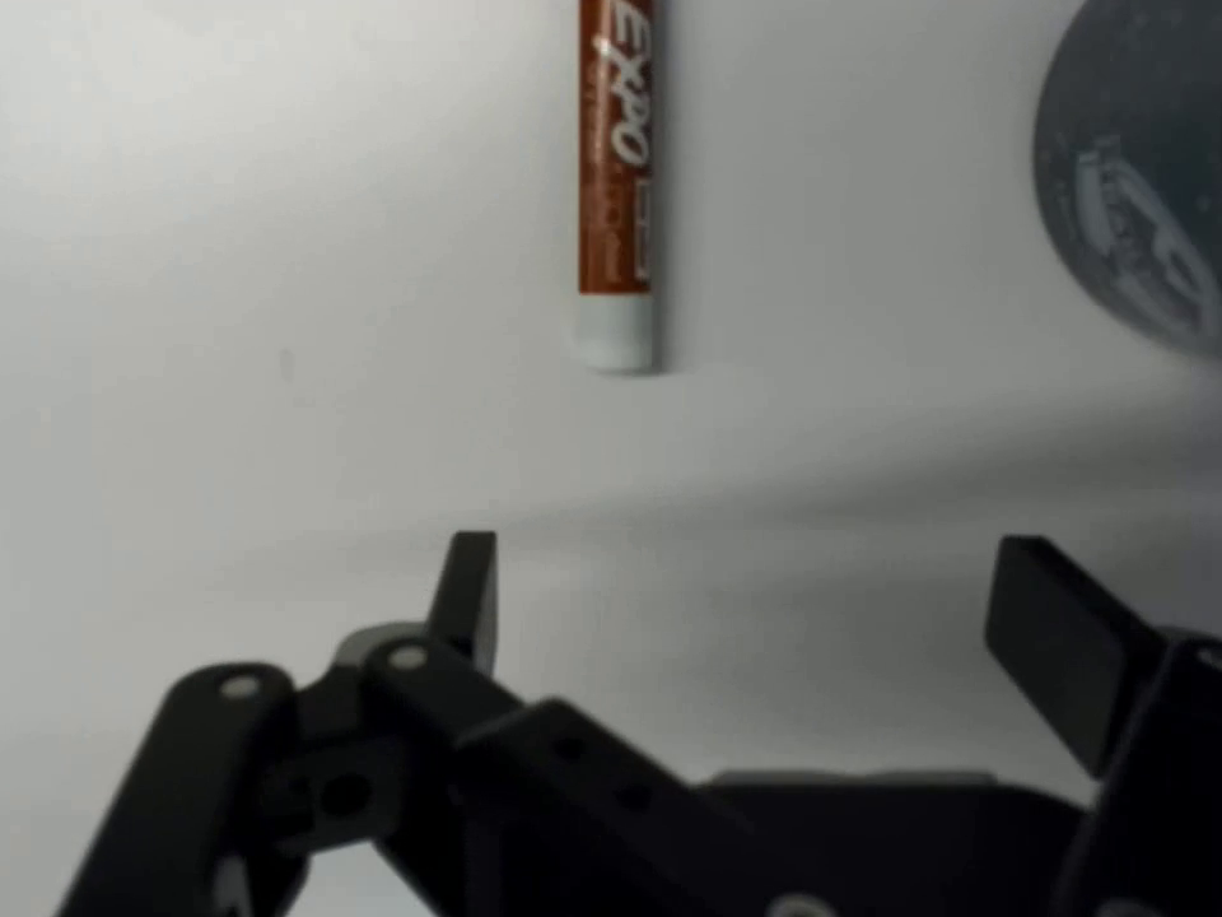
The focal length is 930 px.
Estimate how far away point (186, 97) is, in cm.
22.5
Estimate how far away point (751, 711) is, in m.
0.247
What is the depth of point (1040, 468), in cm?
22.1
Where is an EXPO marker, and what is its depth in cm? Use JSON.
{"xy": [616, 184], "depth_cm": 20.7}
